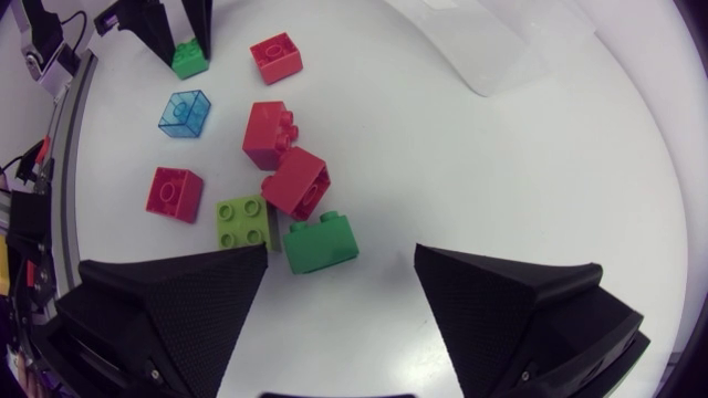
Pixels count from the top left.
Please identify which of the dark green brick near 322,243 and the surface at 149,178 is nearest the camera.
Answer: dark green brick near 322,243
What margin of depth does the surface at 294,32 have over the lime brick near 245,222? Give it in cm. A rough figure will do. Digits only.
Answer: 7
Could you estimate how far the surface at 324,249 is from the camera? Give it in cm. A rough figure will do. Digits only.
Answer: 11
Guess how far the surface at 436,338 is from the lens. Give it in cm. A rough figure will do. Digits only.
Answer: 12
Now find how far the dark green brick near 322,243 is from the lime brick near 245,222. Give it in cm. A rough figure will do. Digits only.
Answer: 5
